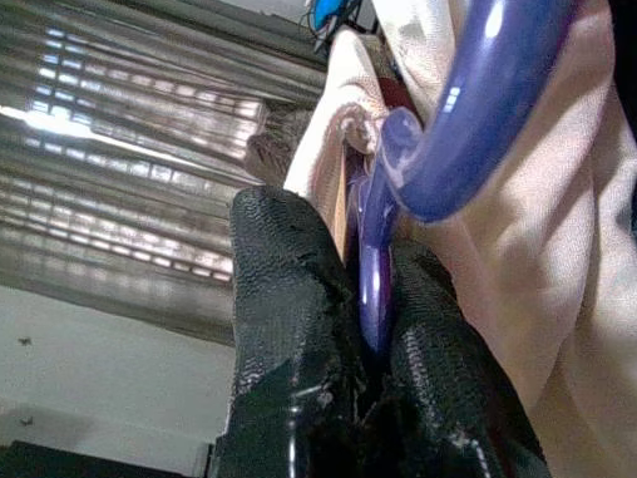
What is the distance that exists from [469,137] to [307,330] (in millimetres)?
29

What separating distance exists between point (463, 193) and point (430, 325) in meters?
0.018

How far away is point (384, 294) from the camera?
7.0 cm

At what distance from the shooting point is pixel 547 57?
0.054 meters

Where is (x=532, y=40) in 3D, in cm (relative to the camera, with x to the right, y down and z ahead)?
(2.3, -2.1, 5.3)

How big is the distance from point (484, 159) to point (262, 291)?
0.107ft

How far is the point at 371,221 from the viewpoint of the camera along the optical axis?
71 millimetres

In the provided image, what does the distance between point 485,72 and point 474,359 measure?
0.113 ft

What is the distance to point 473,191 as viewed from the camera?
0.190 feet

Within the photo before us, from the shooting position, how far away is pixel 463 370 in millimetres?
61

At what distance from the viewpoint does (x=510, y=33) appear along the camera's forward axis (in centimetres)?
5.3

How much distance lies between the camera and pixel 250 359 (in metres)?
0.061

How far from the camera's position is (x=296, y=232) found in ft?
0.242

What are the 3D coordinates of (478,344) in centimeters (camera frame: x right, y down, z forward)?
(2.1, 1.4, 6.6)

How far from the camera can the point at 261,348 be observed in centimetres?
6.1

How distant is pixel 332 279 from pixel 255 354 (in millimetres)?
14

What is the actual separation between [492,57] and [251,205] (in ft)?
0.141

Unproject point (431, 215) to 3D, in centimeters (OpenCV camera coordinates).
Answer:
(1.3, -0.3, 5.8)
